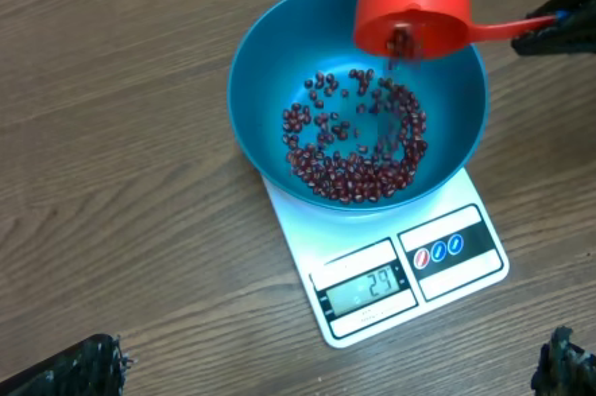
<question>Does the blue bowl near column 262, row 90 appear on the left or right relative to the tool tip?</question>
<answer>left</answer>
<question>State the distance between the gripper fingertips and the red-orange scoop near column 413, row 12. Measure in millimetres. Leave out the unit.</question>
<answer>179</answer>
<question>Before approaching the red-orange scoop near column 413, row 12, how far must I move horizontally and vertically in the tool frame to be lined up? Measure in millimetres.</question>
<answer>right 38, then up 63</answer>
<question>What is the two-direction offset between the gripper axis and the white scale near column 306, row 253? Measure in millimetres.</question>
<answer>left 22, then down 106</answer>
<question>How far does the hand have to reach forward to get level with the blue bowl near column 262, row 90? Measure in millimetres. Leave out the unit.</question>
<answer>250</answer>
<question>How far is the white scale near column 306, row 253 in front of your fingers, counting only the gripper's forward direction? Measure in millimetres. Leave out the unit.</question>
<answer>211</answer>
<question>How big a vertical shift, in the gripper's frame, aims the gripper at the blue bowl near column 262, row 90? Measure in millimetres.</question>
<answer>up 8</answer>
